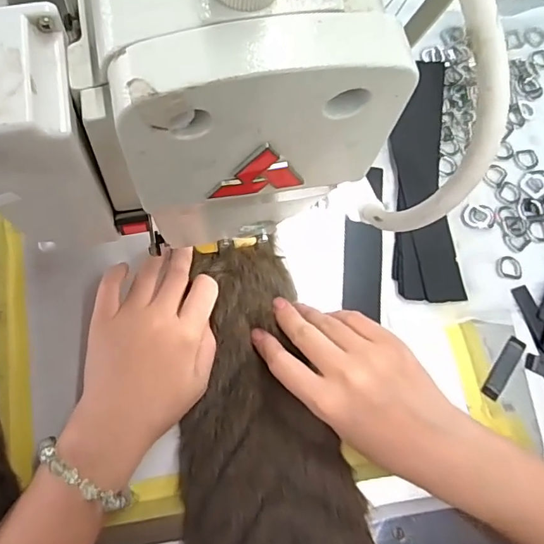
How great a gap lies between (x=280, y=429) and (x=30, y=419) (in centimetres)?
17.5

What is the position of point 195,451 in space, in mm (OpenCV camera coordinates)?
(-54, 120, 334)

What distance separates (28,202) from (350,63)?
0.127 meters

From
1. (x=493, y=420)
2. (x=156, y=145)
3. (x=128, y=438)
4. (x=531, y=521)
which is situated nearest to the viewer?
(x=156, y=145)

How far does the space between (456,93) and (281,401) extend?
0.313 meters

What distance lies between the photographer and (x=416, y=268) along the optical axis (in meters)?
0.399

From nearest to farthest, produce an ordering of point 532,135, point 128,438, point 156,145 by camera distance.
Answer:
1. point 156,145
2. point 128,438
3. point 532,135

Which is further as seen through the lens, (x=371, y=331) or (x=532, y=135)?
(x=532, y=135)

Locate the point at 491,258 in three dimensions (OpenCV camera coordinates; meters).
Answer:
(0.169, -0.014, 0.418)

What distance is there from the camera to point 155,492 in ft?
1.107

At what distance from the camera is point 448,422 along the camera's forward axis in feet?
1.027

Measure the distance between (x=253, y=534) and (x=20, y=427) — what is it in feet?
0.565

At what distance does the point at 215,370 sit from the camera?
1.137ft

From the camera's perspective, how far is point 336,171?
0.634 ft

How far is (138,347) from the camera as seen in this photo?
0.976ft

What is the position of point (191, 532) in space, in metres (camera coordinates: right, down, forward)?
(-0.055, 0.167, 0.326)

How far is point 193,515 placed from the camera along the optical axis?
32.7 centimetres

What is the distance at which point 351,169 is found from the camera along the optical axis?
19.4 cm

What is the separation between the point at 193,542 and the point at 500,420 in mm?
233

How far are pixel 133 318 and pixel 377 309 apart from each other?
0.627 feet

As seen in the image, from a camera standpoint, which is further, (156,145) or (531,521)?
(531,521)

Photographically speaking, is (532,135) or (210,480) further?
(532,135)

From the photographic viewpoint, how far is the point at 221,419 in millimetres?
339
